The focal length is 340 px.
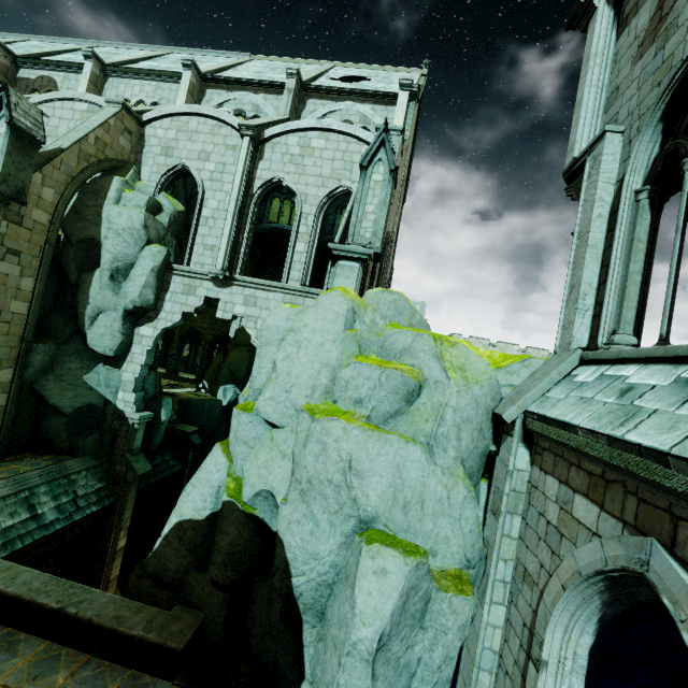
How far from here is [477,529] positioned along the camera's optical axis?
6215 millimetres

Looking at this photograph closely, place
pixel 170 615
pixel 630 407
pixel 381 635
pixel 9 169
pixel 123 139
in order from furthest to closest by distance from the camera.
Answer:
pixel 123 139, pixel 9 169, pixel 170 615, pixel 381 635, pixel 630 407

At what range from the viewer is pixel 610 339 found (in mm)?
5672

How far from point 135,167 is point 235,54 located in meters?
15.2

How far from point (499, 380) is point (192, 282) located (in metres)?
12.7

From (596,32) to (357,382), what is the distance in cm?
945

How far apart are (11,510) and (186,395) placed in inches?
496

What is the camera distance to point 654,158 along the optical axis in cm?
566

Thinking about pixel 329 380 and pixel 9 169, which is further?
pixel 9 169

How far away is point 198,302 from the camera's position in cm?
1456

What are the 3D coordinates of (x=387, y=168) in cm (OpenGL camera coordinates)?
(118, 477, -934)

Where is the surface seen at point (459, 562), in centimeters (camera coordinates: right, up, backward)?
(199, -377, -593)

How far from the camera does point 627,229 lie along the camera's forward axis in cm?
577

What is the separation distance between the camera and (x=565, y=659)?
14.5 feet

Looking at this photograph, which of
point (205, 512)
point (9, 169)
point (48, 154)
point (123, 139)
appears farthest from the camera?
point (123, 139)

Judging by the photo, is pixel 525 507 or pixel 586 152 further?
pixel 586 152

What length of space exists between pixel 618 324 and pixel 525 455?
8.86 feet

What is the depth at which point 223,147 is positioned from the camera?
1519 centimetres

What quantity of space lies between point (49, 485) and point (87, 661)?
26.3 ft

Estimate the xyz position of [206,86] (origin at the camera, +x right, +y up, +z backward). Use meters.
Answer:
(-7.69, 14.45, -19.31)

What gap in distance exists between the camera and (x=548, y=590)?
188 inches

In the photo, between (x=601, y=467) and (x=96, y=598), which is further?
(x=96, y=598)

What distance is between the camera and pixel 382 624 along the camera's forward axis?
4.85m
